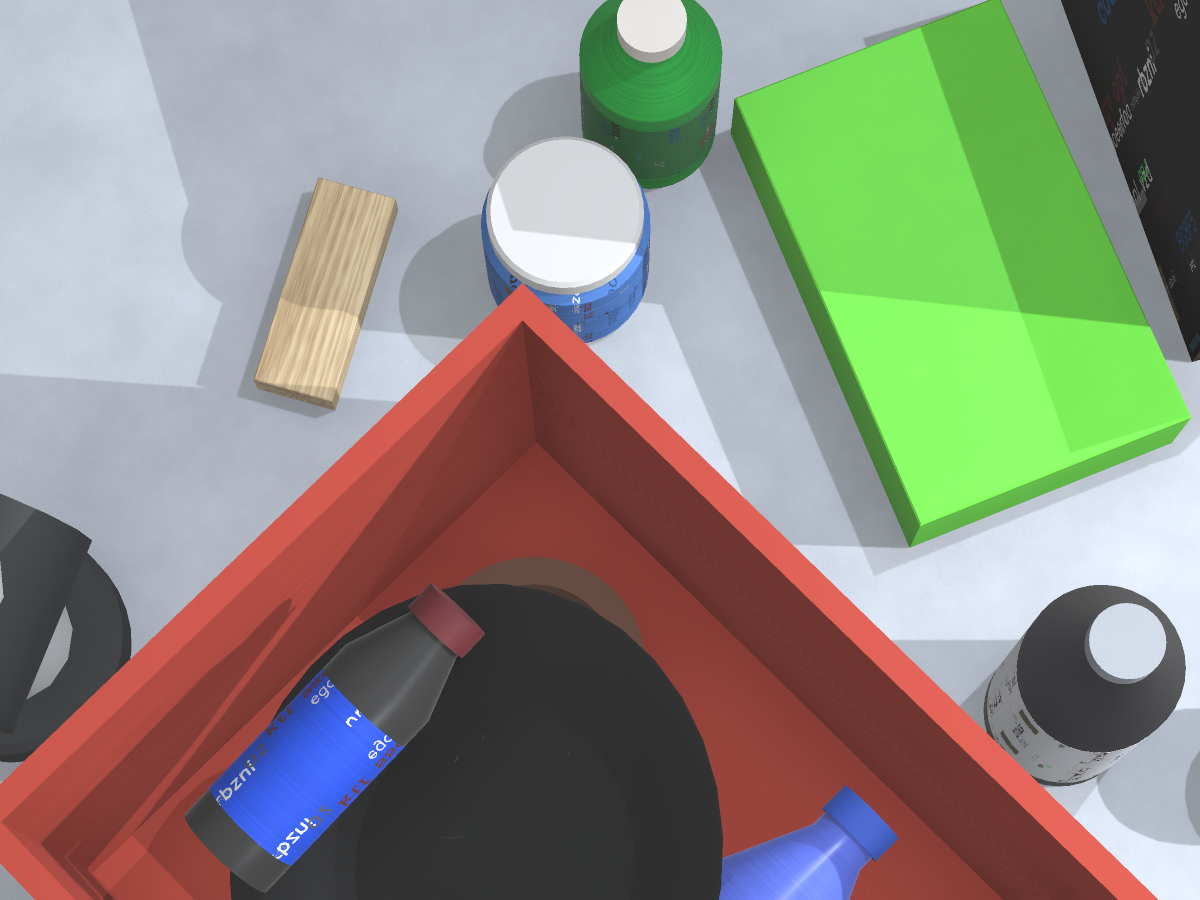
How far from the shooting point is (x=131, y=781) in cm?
133.4

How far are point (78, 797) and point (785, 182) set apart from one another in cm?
42.2

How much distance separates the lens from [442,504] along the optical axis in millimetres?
1400

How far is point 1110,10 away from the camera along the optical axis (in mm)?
1424

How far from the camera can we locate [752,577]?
50.57 inches

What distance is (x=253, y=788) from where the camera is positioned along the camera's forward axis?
1247 millimetres

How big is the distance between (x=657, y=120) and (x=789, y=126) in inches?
3.03

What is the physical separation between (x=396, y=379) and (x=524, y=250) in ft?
0.391

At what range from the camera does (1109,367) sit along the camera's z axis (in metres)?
1.414

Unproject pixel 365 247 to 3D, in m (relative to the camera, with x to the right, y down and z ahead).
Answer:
(-0.108, -0.093, 1.463)

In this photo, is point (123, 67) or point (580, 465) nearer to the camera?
point (580, 465)

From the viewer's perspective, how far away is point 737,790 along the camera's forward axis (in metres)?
1.424

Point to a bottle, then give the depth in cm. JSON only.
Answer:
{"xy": [651, 85], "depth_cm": 137.9}

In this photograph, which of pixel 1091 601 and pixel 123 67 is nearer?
pixel 1091 601

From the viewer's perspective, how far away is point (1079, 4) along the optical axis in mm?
1475

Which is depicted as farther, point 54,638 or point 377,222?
point 377,222

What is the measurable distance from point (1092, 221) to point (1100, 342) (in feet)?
0.185

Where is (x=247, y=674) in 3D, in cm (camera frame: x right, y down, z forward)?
(-15.0, 9.6, 135.2)
